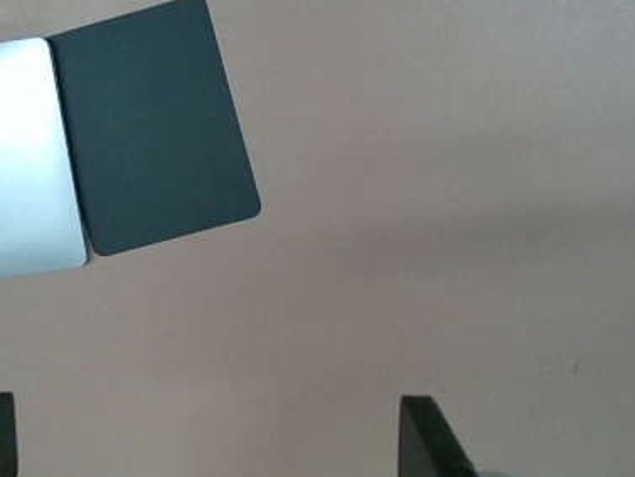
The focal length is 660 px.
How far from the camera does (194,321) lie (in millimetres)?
620

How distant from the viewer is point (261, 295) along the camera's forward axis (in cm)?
62.1

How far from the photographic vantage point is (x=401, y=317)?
64.0 centimetres

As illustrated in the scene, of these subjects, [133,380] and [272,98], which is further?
[133,380]

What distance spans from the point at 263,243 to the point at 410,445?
0.47 meters

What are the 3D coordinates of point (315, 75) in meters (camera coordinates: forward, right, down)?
(0.582, -0.002, -0.148)

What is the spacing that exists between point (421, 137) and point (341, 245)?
0.12 meters

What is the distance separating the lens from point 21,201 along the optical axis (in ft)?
1.86

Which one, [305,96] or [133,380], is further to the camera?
[133,380]

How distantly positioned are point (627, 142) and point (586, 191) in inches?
2.25

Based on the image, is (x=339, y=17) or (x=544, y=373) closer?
(x=339, y=17)

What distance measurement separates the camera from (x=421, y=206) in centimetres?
61.9

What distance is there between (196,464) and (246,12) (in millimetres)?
435

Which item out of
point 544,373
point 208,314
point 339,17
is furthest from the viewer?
point 544,373

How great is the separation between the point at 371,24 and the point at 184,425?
1.372 feet

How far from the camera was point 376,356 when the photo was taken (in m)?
0.65

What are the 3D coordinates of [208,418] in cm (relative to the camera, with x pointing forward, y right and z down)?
(64.2, -10.8, 17.4)

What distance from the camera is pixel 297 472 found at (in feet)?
2.17

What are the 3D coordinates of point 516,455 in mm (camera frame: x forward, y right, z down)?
(681, 192, 211)

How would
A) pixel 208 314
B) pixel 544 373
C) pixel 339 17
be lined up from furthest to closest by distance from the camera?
pixel 544 373 → pixel 208 314 → pixel 339 17

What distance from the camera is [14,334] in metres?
0.60

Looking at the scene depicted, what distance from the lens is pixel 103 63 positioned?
558 millimetres

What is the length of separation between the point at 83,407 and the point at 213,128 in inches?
11.73
